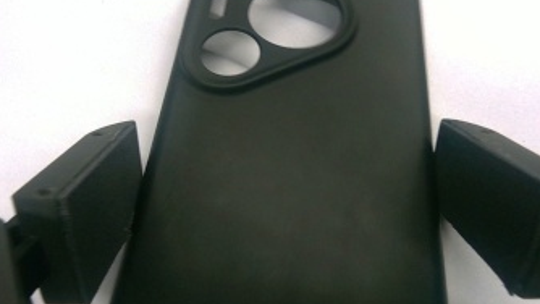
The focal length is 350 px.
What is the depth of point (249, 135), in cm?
8.7
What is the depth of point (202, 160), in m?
0.083
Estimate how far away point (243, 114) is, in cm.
9.0
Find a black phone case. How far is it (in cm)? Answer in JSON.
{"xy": [283, 249], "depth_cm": 7.5}
